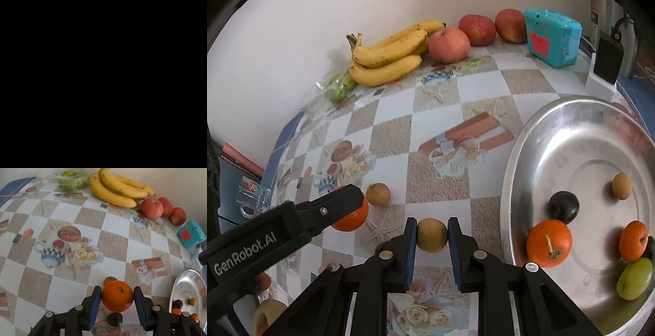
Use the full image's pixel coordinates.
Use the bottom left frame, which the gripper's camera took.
Question: Distance of the teal box located at (191, 236) from the lens in centimeters?
Answer: The depth is 25.3 cm.

Question: whats closer to the camera the dark plum located at (114, 319) or the spot at pixel (185, 251)
Answer: The dark plum located at (114, 319), I think.

Question: Report the depth difference of the spot at pixel (74, 199) with respect to the spot at pixel (122, 315). Use centimeters.
Answer: Looks like 10.6 cm.

Question: Which sits further from the lens, the spot at pixel (168, 194) or the spot at pixel (79, 227)?
Answer: It would be the spot at pixel (168, 194).

